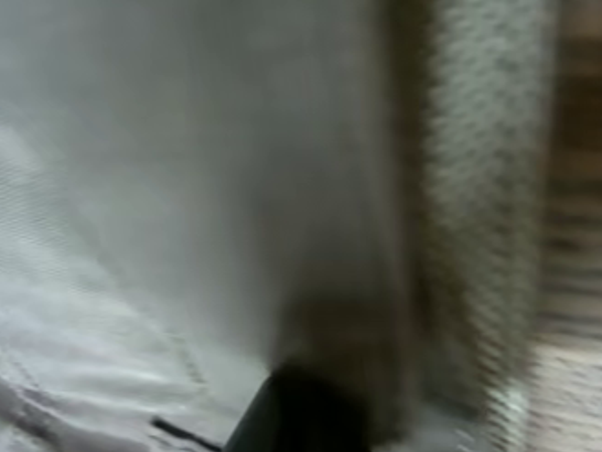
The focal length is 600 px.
| the spot at pixel (418, 163) camera distance | 73 millimeters |
| nearer the camera, the spot at pixel (474, 429) or the spot at pixel (527, 11) | the spot at pixel (527, 11) |
| farther one between the spot at pixel (302, 114) and the spot at pixel (191, 330) | the spot at pixel (191, 330) |
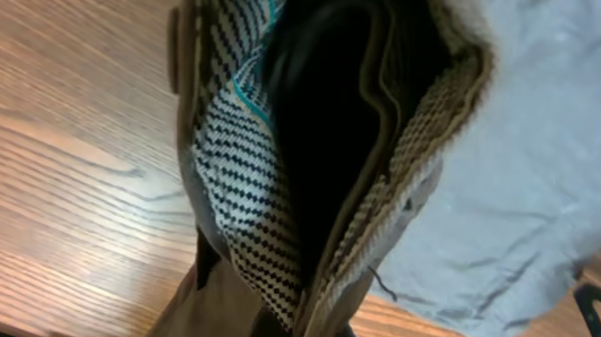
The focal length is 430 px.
| the spot at pixel (529, 237) camera distance | 376 millimeters |
| nearer the camera, the spot at pixel (161, 29) or the spot at pixel (21, 331) | the spot at pixel (161, 29) |
| farther one between the spot at pixel (548, 94) and the spot at pixel (405, 324) | the spot at pixel (405, 324) |
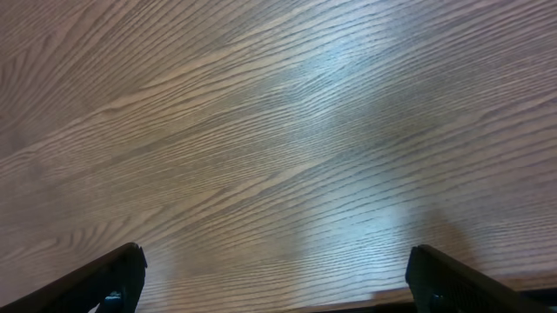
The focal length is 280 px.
| the spot at pixel (518, 71) camera distance | 257 millimeters |
| nearer the camera, the spot at pixel (416, 112) or the spot at pixel (304, 169) | the spot at pixel (416, 112) |
| farther one between the spot at pixel (263, 48) and the spot at pixel (39, 58) | the spot at pixel (39, 58) |
